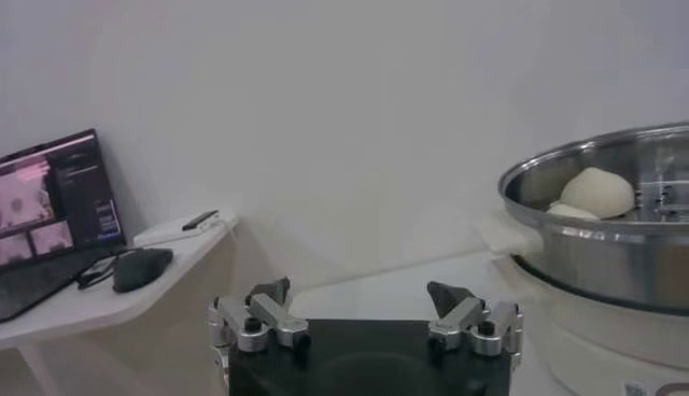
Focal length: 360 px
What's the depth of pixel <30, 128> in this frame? Somewhere near 75.6cm.
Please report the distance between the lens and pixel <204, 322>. Maybe 83.7cm.
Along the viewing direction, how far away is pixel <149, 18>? That's 67.2cm.
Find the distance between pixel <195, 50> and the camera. Pixel <195, 50> sits about 67.8cm away.
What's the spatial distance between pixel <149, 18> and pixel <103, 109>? My estimate is 21.0cm.
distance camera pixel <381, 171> It's about 69.9cm away.
